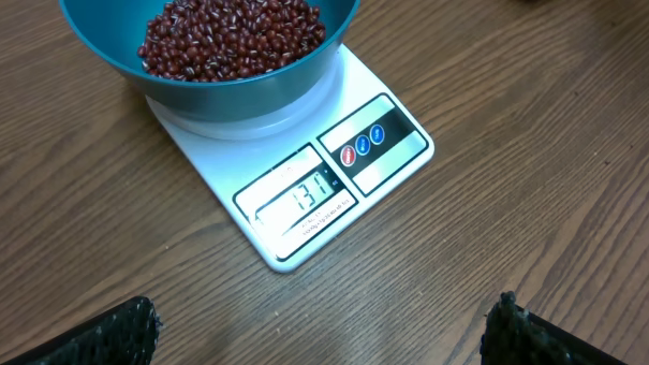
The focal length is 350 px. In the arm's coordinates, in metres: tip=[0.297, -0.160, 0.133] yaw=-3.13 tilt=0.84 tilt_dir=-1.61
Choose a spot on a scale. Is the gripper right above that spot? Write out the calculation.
Scale: at (300, 165)
Spot straight below the gripper: (312, 327)
Gap right in the image ≈ -0.012 m
Gap up in the image ≈ 0.105 m
Image right, in the arm's axes = (cos(yaw), sin(yaw)) = (cos(-3.13), sin(-3.13)) = (-1.000, -0.012)
Image up, in the arm's axes = (-sin(yaw), cos(yaw)) = (0.012, -1.000)
Move = gap right × image right + gap up × image up = -0.012 × (-1.000, -0.012) + 0.105 × (0.012, -1.000) = (0.013, -0.105) m
Target = tip + move = (0.297, -0.160) + (0.013, -0.105) = (0.310, -0.265) m
Distance to move = √(0.013² + (-0.105)²) = 0.106 m
Lined up (within 0.02 m)? 0.106 ≥ 0.02, so no
